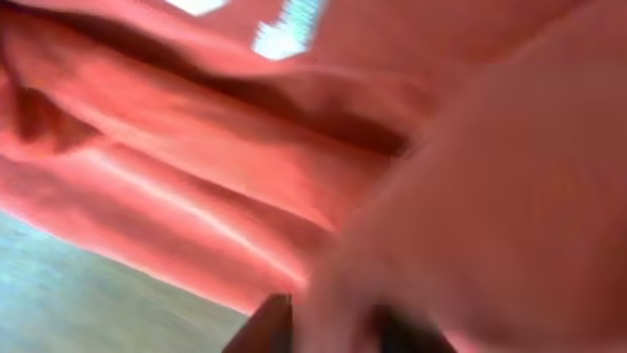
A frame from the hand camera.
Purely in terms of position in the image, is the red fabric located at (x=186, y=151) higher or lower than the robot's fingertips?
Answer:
In the image, the red fabric located at (x=186, y=151) appears higher than the robot's fingertips.
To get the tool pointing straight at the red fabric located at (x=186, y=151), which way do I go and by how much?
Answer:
Move the gripper 1.7 inches to the left and 0.4 inches up.
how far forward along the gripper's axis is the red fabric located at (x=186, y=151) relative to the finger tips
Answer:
About 2.2 inches along the axis.
